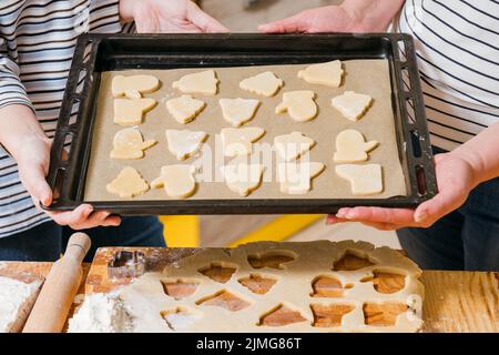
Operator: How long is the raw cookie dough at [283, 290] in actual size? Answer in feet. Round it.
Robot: 1ft
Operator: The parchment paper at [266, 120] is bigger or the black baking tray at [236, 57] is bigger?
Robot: the black baking tray
